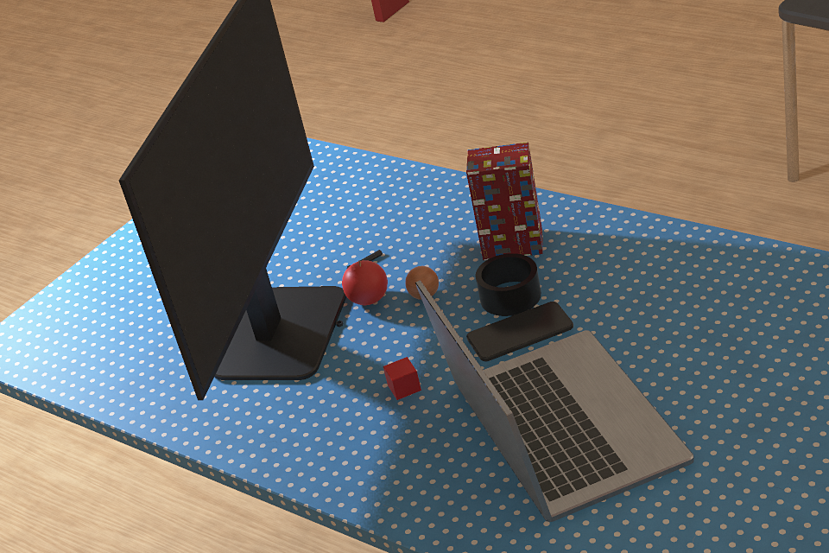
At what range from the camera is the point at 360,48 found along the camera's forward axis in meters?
4.456

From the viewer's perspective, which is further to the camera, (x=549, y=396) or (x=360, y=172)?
(x=360, y=172)

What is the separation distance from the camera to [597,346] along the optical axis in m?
2.039

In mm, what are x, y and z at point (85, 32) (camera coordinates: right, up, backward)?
(-1138, 843, -4945)

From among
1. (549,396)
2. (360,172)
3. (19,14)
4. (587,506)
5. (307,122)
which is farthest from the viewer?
(19,14)

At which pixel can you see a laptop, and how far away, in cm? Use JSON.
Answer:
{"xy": [564, 419], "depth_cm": 192.9}

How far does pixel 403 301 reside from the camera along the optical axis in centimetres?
223.2

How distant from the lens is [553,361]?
2.031 meters

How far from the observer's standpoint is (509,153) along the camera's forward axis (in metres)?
2.205

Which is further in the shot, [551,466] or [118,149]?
[118,149]

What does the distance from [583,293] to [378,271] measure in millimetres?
316

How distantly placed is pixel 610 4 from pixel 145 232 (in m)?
2.882

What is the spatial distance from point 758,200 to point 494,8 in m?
1.398

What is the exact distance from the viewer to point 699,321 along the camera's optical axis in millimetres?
2061

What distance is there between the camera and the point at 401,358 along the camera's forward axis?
211.9 cm

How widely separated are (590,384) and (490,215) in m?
0.371

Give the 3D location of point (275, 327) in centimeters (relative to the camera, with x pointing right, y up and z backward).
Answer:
(-21.6, -7.8, -221.2)

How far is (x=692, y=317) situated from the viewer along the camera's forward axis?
2071mm
